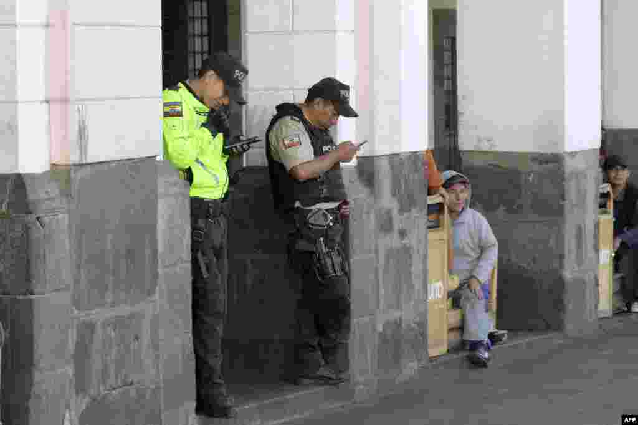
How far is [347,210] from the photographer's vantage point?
1878 cm

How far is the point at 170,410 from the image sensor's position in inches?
643

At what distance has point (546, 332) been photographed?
24469 millimetres

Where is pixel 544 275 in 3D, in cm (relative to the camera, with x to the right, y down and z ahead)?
(169, 48, 2442)

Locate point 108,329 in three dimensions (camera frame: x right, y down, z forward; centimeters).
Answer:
(-99, 55, 1517)

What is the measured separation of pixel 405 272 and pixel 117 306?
5.44m

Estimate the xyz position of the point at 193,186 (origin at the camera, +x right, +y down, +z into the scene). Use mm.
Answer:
(-650, -137, 16797)

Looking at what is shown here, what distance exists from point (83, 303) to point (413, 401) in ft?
16.3

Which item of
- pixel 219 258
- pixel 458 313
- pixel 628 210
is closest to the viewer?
pixel 219 258

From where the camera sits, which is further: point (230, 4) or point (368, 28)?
point (230, 4)

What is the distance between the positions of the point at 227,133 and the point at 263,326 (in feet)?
7.81

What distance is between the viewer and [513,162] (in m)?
24.1

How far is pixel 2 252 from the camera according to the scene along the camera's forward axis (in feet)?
46.8

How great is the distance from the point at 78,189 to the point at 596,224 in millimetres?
11520

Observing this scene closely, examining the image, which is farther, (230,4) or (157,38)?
(230,4)

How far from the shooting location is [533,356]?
23.2 m

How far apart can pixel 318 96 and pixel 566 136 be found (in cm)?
602

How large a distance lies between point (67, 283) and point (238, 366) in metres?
4.97

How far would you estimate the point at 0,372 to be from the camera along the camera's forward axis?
46.1 feet

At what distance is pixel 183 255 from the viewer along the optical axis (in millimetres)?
16359

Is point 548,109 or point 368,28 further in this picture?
point 548,109

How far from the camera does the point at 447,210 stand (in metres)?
22.0

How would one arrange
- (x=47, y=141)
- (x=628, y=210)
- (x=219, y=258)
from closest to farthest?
(x=47, y=141) < (x=219, y=258) < (x=628, y=210)
